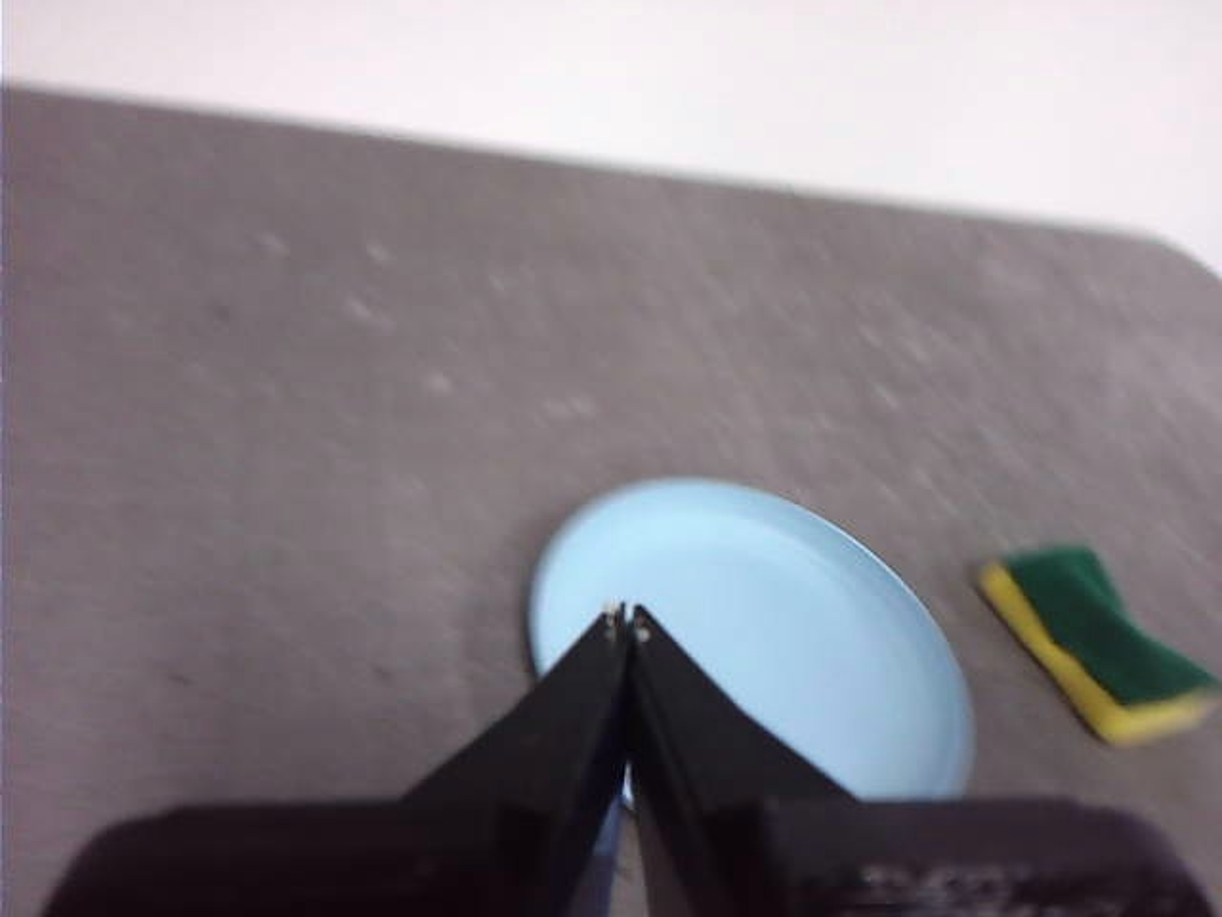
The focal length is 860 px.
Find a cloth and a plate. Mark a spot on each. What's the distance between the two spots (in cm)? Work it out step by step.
Cloth: at (1098, 640), depth ≈ 43.9 cm
Plate: at (764, 640), depth ≈ 41.4 cm
Offset across the image ≈ 17.2 cm
Depth offset = 43.9 - 41.4 = 2.5 cm
Total distance = sqrt(offset across the image^2 + depth offset^2) = sqrt(17.2^2 + 2.5^2) = 17.4 cm
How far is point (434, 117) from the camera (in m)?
0.722
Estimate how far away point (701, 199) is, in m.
0.797
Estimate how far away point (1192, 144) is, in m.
0.982
